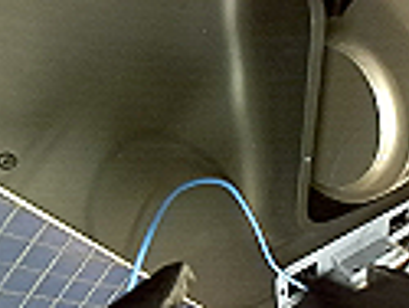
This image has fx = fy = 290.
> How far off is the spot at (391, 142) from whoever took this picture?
15.6 centimetres
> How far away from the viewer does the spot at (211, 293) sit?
25.2 centimetres
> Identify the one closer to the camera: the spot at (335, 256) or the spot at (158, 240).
the spot at (158, 240)
